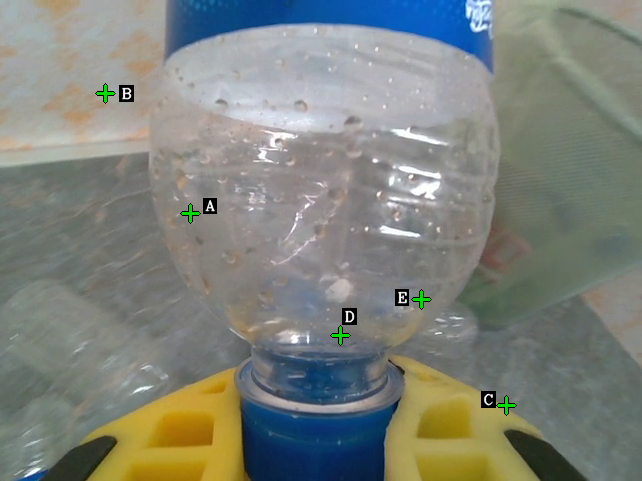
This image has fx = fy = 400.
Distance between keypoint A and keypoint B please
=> 18.4 inches
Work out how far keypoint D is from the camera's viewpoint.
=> 2.4 inches
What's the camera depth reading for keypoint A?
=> 2.4 inches
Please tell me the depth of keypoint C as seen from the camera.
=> 17.2 inches
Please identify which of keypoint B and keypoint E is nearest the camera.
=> keypoint E
